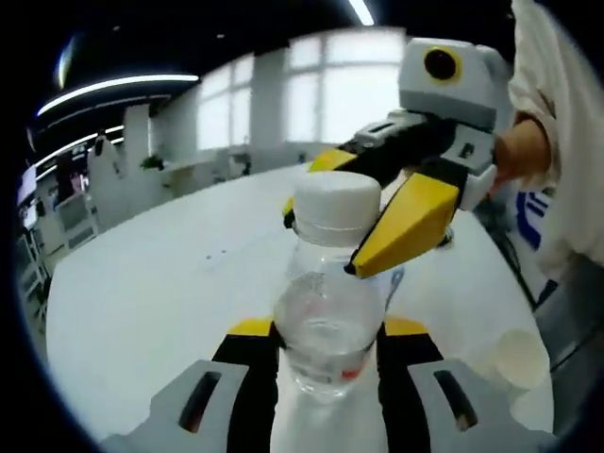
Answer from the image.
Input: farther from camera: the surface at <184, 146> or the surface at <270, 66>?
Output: the surface at <184, 146>
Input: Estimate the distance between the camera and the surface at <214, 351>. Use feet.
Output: 0.6 feet
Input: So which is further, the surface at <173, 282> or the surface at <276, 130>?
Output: the surface at <276, 130>
